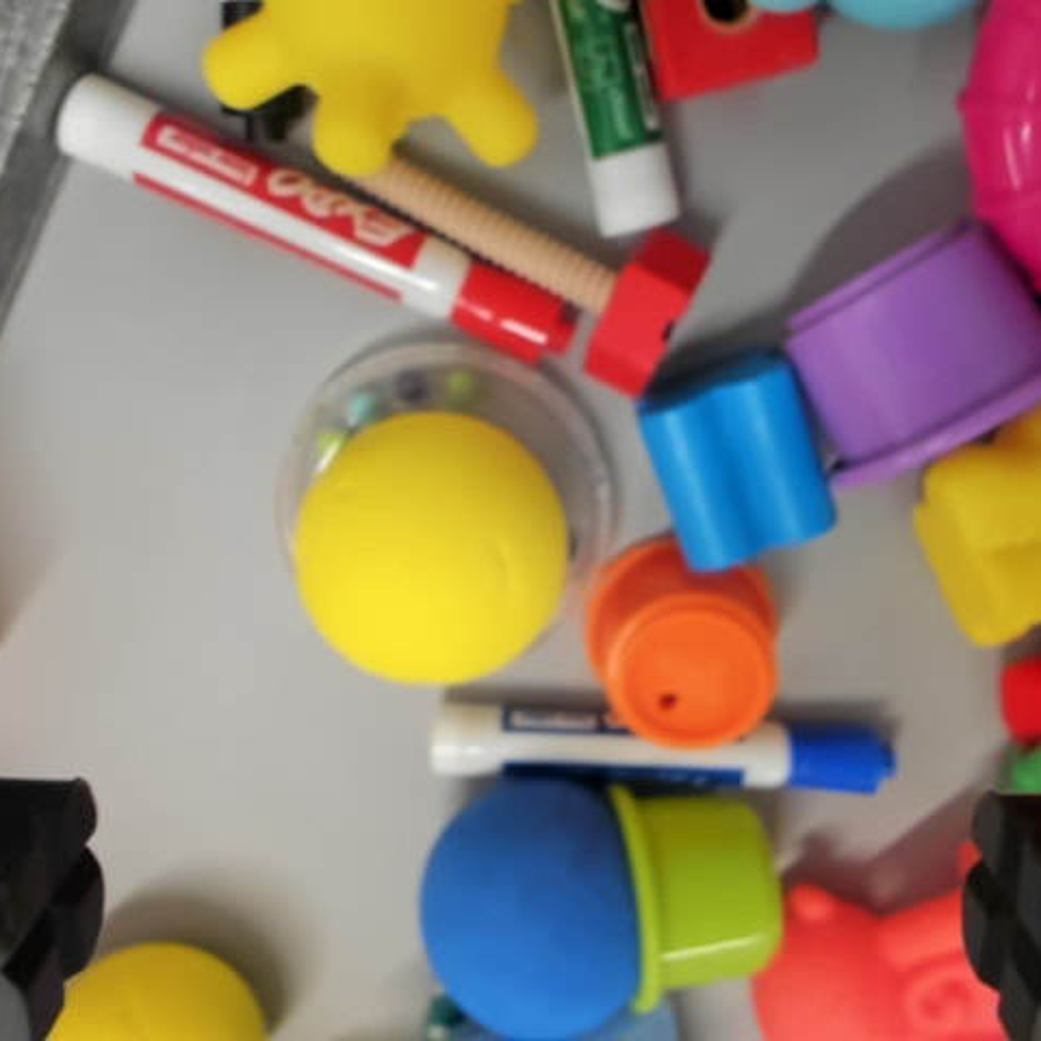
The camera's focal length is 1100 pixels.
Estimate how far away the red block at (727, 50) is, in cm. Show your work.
Actual size ≈ 3.3 cm
Endpoints: (651, 50), (816, 50)
Size in pixels = 816 − 651 = 165 px
Distance = focal length × actual size ÷ size in pixels = 1100 × 3.3 ÷ 165 = 22.0 cm
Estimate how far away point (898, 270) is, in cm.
22.3
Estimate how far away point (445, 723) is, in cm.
28.7
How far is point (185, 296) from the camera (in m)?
0.27
